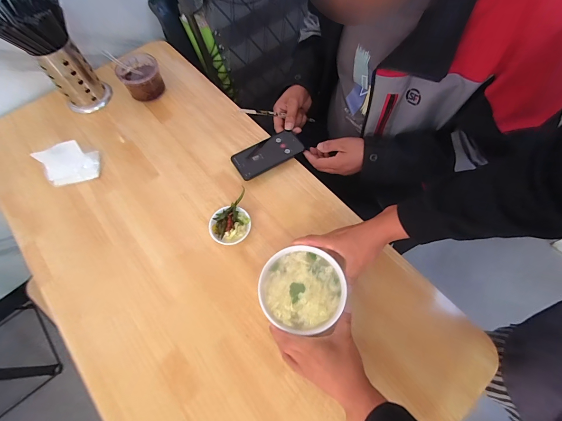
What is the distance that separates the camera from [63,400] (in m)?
1.28

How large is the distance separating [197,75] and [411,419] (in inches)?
36.03

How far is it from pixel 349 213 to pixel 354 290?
163mm

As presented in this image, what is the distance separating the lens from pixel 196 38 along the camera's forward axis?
0.95 meters

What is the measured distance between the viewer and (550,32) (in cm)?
41.7

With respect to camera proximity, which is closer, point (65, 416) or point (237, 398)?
point (237, 398)

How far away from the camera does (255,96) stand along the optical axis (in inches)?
44.67

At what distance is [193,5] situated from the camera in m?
0.87

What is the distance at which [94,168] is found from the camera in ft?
2.29

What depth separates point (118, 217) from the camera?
0.65 m

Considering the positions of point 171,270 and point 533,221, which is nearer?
point 533,221

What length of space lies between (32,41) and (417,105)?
818 millimetres

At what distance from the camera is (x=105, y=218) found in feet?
2.15

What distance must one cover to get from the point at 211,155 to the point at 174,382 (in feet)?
1.58

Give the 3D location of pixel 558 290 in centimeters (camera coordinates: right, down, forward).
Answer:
(102.1, 29.4, 107.2)

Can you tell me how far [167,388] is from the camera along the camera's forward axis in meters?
0.50

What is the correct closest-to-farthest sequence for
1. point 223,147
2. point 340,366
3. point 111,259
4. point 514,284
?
point 340,366 → point 111,259 → point 223,147 → point 514,284

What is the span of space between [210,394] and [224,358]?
0.193ft

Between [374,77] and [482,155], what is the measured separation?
26.0 cm

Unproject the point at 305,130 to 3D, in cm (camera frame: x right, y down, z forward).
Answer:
(7.1, -23.1, 84.4)

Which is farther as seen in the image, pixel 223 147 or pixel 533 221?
pixel 223 147

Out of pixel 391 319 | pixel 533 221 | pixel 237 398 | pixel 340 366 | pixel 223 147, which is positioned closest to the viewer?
pixel 533 221

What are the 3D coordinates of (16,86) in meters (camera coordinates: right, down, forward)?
(-0.744, -0.349, 0.820)
